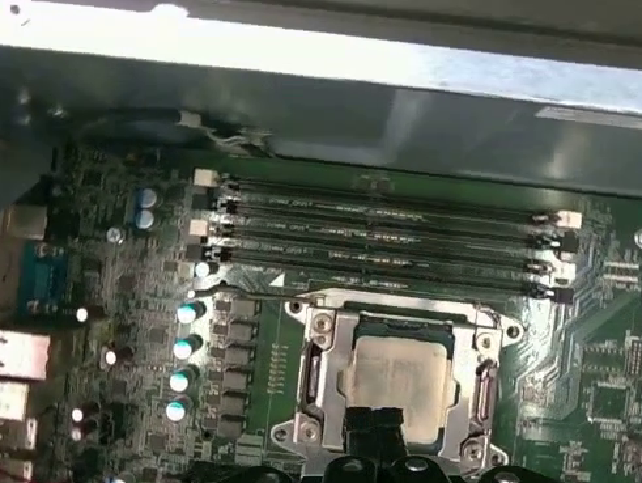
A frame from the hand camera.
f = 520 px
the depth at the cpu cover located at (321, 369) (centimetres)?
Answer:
approximately 21.8 cm
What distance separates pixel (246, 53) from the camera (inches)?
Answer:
approximately 3.0 in
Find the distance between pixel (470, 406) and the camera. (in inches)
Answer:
approximately 8.5 in
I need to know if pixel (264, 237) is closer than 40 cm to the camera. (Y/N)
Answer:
Y
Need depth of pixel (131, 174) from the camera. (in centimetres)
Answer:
approximately 22.8 cm
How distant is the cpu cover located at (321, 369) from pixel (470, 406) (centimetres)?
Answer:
approximately 6.4 cm
